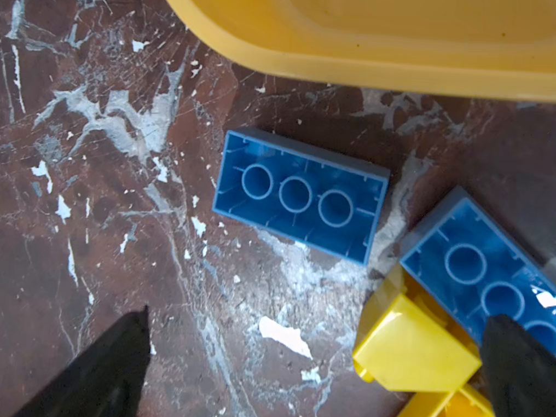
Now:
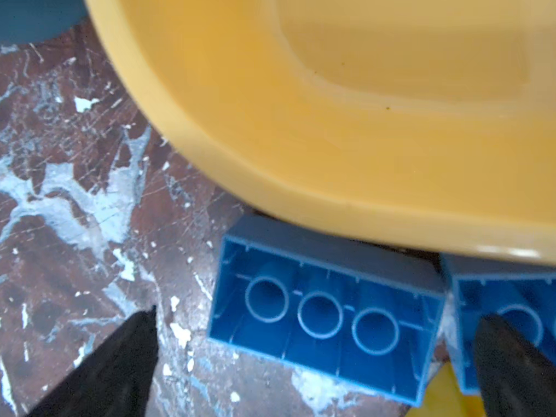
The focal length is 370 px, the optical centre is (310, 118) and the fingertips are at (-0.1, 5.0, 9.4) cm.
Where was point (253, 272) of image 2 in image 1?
[248, 162]
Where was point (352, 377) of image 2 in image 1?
[317, 243]
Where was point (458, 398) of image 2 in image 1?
[402, 278]
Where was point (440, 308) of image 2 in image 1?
[386, 194]
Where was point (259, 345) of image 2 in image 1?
[250, 216]
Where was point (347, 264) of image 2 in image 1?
[316, 155]
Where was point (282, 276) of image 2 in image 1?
[268, 164]
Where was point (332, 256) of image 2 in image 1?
[305, 151]
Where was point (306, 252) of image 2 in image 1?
[286, 145]
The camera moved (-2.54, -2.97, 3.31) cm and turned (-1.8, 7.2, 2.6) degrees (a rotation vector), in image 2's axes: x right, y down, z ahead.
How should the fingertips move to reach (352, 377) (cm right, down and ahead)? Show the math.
In image 1: (317, 243)
Lens distortion: small
Without the rotation = (317, 243) rotated by (1.8, -7.2, -2.6) degrees = (276, 231)
Shift in y = 231 - 377 = -146 px
Pixels from centre = 231 - 118 = 113 px
Depth = (focal length * move down - pixels from centre * move ahead) / shift = (370 * (-2.97) - 113 * 3.31) / (-146) = (-1098.9 - 374.03) / (-146) = -1472.93 / (-146) = 10.1 cm
Right of the camera ~ 1.2 cm
Down from the camera ~ 6.6 cm
Offset = (right, down, depth) - fingertips = (1.2, 6.6, 10.1) - (-0.1, 5.0, 9.4) = (1.3, 1.6, 0.7) cm
Between the fingers? maybe
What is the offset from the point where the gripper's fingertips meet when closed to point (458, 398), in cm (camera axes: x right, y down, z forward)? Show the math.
In image 1: (402, 278)
Lens distortion: small
Without the rotation = (402, 278) rotated by (1.8, -7.2, -2.6) degrees = (360, 258)
Shift in y = 258 - 398 = -140 px
Pixels from centre = 258 - 118 = 140 px
Depth = (focal length * move down - pixels from centre * move ahead) / shift = (370 * (-2.97) - 140 * 3.31) / (-140) = (-1098.9 - 463.4) / (-140) = -1562.3 / (-140) = 11.2 cm
Right of the camera ~ 4.4 cm
Down from the camera ~ 8.0 cm
Offset = (right, down, depth) - fingertips = (4.4, 8.0, 11.2) - (-0.1, 5.0, 9.4) = (4.5, 3.0, 1.8) cm
Between the fingers? no
